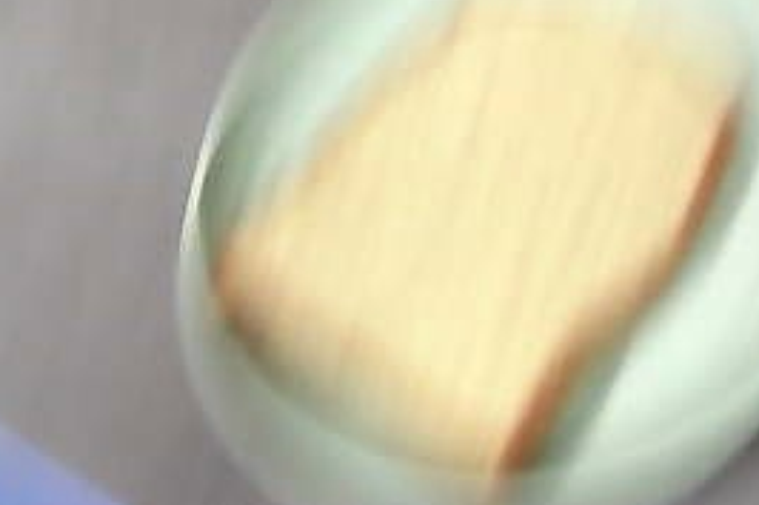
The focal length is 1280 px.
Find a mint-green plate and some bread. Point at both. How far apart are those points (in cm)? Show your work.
Mint-green plate: pixel (663, 412), depth ≈ 34.7 cm
Bread: pixel (503, 198), depth ≈ 37.4 cm
Difference in the image plane ≈ 7.1 cm
Depth difference = 37.4 - 34.7 = 2.7 cm
Straight-line distance = √(difference in the image plane² + depth difference²) = √(7.1² + 2.7²) = 7.6 cm
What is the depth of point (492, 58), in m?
0.395
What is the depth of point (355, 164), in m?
0.394
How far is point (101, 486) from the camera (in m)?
0.415
